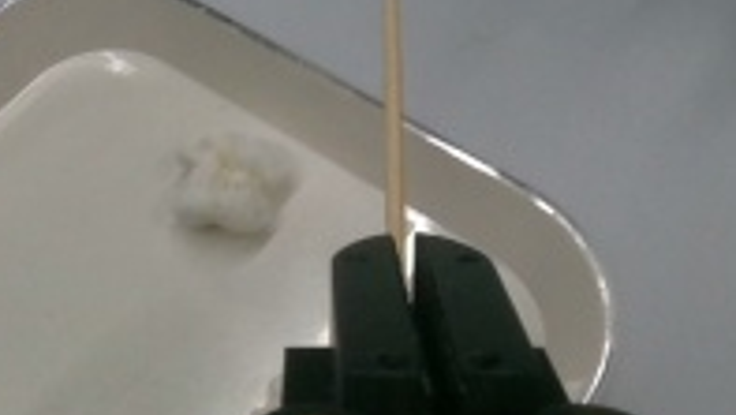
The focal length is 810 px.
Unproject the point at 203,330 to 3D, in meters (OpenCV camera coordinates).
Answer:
(-0.033, 0.025, 0.160)

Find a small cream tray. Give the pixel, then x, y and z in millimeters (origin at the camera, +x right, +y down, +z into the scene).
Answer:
(539, 211), at (33, 1, 161)

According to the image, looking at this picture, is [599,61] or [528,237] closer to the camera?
[528,237]

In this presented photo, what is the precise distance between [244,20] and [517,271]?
0.309 feet

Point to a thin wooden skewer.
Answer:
(390, 35)

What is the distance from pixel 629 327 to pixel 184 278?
92 mm

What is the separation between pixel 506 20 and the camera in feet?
0.694

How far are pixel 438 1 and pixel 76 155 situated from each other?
0.099 meters

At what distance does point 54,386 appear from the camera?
0.152 meters

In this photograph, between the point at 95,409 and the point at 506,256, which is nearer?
the point at 95,409

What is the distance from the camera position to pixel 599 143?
0.193m

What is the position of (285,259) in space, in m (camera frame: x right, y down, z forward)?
(-0.017, 0.011, 0.169)

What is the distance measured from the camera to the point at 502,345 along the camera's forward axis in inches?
3.15

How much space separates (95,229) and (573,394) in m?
0.102

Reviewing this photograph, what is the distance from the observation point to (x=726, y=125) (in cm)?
19.8

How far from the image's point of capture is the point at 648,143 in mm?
194

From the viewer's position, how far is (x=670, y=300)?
17.3 centimetres

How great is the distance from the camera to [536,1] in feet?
0.708

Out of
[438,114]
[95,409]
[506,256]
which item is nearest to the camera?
[95,409]
